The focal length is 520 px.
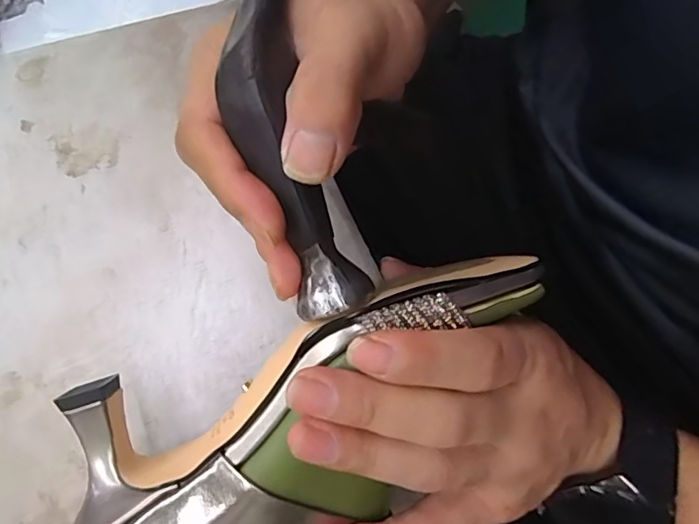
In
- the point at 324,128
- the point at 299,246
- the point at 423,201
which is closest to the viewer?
the point at 324,128

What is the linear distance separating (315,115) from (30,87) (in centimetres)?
23.2

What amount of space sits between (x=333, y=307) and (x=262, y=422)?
0.051m

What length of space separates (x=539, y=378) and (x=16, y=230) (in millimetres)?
266

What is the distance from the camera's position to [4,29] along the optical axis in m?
0.300

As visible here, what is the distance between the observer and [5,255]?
259mm

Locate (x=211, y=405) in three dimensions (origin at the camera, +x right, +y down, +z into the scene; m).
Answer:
(-0.069, 0.071, 0.252)

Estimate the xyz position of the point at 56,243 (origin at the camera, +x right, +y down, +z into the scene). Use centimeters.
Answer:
(-16.0, -1.0, 26.5)

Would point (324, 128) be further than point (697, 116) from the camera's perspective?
No

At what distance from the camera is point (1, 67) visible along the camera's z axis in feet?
0.960

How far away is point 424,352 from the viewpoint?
179mm

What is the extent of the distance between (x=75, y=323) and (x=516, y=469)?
0.214 meters

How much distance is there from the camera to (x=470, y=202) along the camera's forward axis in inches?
17.88

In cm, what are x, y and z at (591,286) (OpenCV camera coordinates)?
(17.6, 1.8, 42.1)

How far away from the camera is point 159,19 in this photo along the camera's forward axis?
12.30 inches

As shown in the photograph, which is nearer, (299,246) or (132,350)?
(299,246)

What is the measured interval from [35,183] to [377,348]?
0.222 metres

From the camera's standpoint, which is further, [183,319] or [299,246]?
[183,319]

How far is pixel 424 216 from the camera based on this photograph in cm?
45.7

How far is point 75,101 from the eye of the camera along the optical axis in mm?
291

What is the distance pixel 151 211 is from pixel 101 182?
0.116 ft

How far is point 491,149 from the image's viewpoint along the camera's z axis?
0.458 meters

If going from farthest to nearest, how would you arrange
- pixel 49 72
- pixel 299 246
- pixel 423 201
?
pixel 423 201 > pixel 49 72 > pixel 299 246
